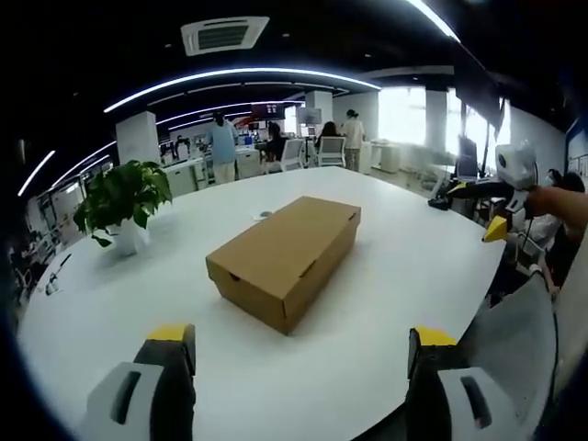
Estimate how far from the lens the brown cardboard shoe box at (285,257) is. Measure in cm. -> 27.4 cm or so.
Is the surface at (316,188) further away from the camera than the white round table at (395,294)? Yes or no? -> Yes.
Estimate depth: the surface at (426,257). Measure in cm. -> About 39.5 cm from the camera.
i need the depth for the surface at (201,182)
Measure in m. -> The surface at (201,182) sits about 2.936 m away.
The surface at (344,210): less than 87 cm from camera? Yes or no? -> Yes.
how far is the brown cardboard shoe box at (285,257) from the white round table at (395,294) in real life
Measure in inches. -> Straight line: 8.3 in.
